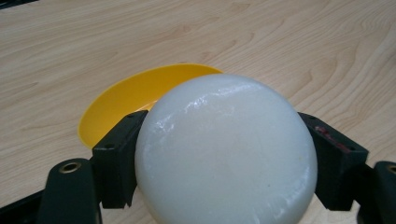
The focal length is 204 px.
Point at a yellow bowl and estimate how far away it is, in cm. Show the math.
Location: (128, 100)
Edge pixels: (77, 131), (193, 63)
Size in pixels = √((193 - 77)² + (131 - 63)²) = 134 px
Actual size ≈ 10.9 cm
Distance from the camera = focal length · actual size / size in pixels = 204 · 10.9 / 134 = 16.6 cm
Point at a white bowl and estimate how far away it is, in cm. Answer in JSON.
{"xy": [226, 151], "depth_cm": 6.8}
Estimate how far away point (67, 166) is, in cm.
6.5
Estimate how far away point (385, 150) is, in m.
0.208
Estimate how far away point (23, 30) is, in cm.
28.4
